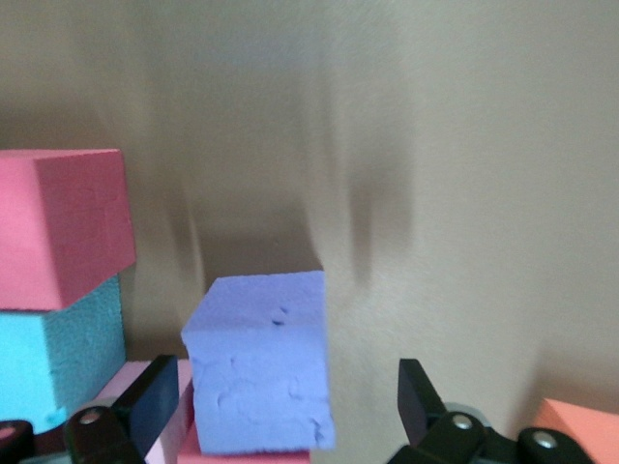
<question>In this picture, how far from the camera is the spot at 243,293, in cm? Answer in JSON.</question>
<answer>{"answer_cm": 17.7}</answer>
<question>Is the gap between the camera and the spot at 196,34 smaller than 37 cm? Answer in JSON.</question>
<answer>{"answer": true}</answer>
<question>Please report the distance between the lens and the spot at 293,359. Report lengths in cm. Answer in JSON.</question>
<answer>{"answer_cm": 14.3}</answer>
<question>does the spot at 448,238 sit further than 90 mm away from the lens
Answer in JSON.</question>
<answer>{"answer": true}</answer>
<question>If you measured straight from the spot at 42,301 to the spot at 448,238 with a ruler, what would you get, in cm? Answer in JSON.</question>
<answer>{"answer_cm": 18.5}</answer>
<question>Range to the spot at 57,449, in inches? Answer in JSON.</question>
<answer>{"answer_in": 3.9}</answer>
